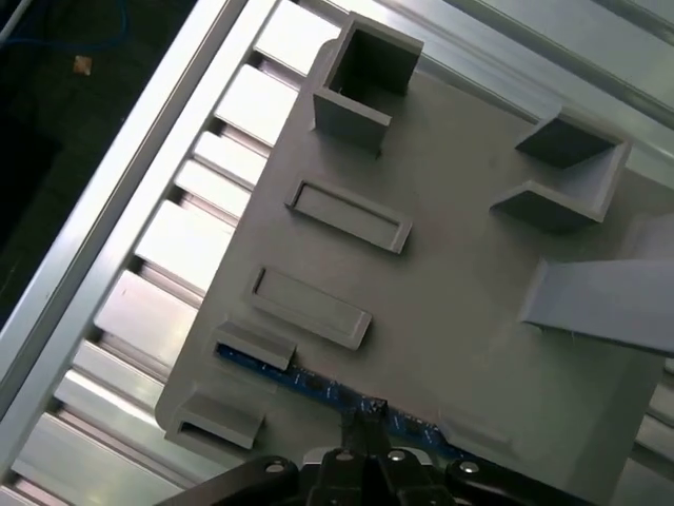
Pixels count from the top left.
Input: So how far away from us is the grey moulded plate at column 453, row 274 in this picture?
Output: ~20.0 cm.
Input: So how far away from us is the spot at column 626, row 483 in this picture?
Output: ~20.7 cm.
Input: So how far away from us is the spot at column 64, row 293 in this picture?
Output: ~20.4 cm.
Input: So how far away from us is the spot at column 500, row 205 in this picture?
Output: ~19.3 cm.
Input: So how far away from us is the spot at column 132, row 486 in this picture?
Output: ~20.0 cm.
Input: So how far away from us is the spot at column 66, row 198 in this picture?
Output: ~99.5 cm.
